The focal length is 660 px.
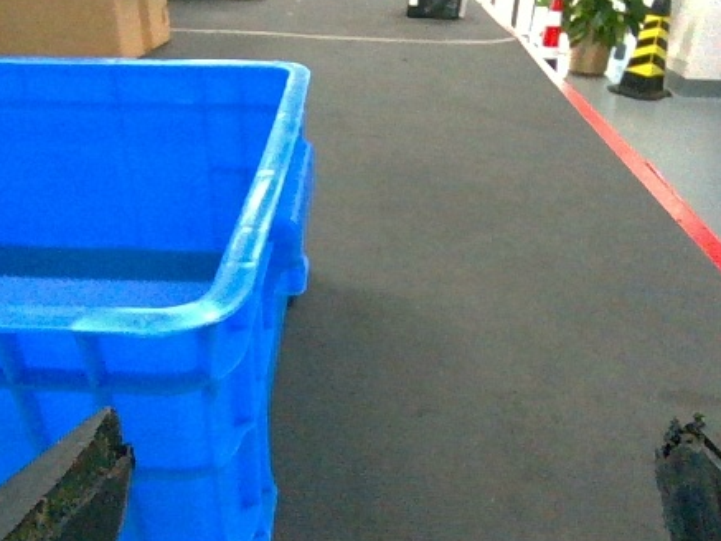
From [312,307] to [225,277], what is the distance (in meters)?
0.285

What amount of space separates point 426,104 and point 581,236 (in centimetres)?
44.2

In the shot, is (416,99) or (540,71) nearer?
(416,99)

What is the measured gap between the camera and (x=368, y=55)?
1.299m

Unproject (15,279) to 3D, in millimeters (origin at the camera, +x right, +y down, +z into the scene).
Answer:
(-269, 7, 504)

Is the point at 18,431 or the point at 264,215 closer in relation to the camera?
the point at 18,431

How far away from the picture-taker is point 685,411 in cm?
42.9

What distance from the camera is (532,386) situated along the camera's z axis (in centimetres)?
44.4

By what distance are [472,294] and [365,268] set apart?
95 millimetres

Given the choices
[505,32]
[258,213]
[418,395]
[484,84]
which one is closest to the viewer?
[258,213]

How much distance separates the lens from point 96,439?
3.53 inches

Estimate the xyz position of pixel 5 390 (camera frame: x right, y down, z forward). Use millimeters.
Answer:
(-122, 41, 221)

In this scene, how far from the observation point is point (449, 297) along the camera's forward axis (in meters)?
0.539

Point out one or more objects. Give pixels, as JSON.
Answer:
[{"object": "yellow-and-black striped cone", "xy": [647, 37]}]

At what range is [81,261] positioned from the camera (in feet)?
1.720

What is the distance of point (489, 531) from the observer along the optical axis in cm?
34.1

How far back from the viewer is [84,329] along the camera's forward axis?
0.200 m

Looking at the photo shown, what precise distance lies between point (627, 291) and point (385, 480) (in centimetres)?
30.7
